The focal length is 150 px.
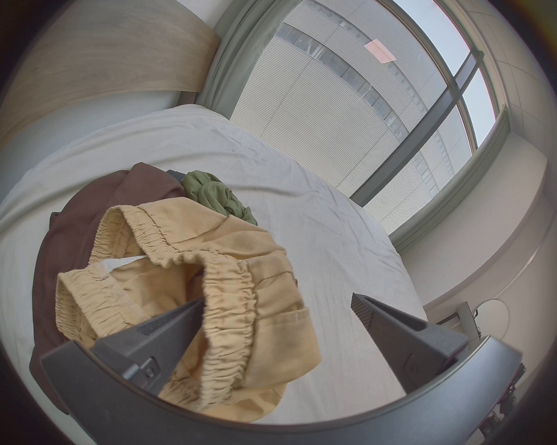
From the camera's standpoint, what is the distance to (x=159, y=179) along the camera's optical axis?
19.6 centimetres

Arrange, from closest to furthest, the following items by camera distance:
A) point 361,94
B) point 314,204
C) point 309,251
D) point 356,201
point 309,251 → point 314,204 → point 361,94 → point 356,201

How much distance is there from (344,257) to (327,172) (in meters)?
1.000

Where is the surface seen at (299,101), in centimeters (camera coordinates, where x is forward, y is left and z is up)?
(90.2, -15.8, 88.9)

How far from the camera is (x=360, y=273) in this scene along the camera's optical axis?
1.609 ft

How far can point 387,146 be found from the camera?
1089mm

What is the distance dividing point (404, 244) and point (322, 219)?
1728 mm

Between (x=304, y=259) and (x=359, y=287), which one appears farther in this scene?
(x=359, y=287)

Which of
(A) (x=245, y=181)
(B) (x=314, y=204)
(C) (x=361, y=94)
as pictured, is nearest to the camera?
(A) (x=245, y=181)

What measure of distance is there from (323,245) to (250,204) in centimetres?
26.1

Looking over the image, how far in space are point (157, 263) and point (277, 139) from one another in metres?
1.206

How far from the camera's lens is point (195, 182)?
23.6cm

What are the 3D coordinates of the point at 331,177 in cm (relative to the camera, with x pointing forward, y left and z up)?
(131.5, -49.9, 42.8)

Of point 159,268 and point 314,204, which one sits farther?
point 314,204

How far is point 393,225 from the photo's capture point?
1553 millimetres

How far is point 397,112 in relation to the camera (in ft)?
2.866

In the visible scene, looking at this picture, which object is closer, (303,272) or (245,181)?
(303,272)

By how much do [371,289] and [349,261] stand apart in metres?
0.136

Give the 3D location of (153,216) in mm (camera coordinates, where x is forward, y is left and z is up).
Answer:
(137, 137, 7)

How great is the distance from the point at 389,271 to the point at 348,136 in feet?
3.465

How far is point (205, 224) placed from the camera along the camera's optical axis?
0.181m

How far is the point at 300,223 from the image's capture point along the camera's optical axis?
0.481m

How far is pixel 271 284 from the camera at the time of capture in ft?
0.297
